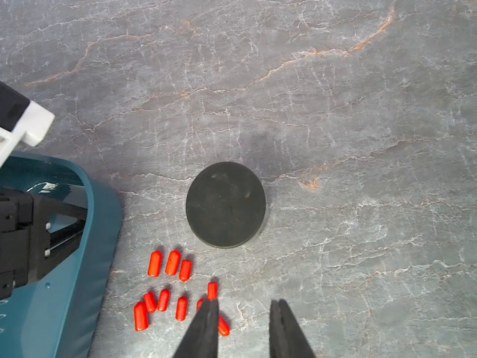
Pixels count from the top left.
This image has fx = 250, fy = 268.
Any idea how wide the black round canister is? Use a full sentence.

To fit around the black round canister, the fingers should spread 6.9 cm.

